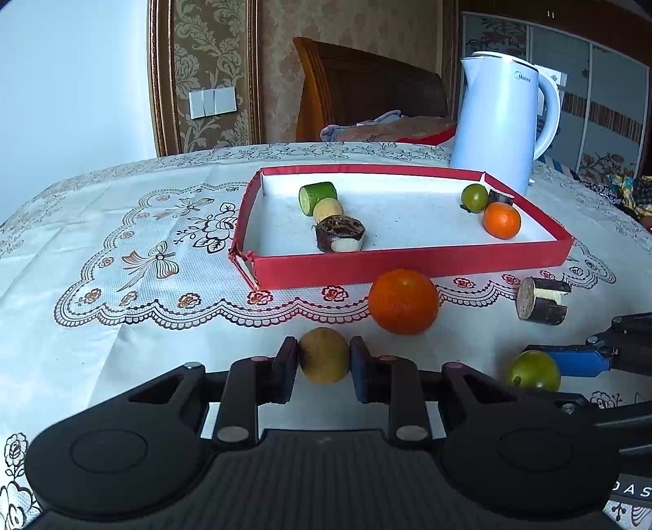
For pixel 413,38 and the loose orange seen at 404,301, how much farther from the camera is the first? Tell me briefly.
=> The gap is 151 cm.
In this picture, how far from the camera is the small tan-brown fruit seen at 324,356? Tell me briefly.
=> 14 cm from the camera.
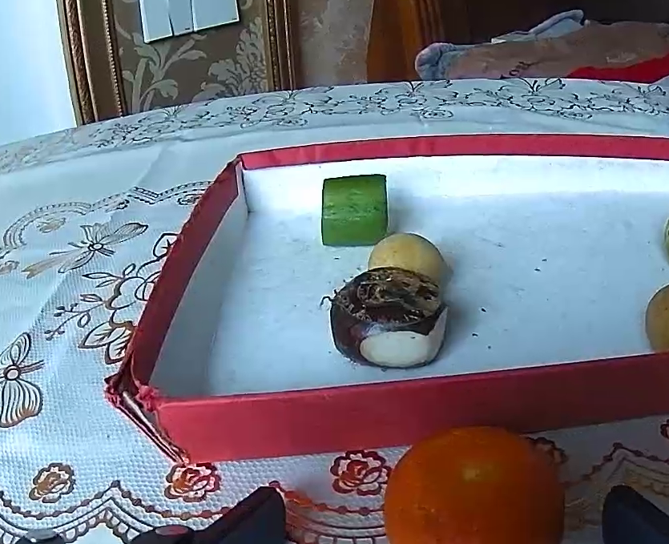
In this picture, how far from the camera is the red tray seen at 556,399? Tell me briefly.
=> 16 cm from the camera.
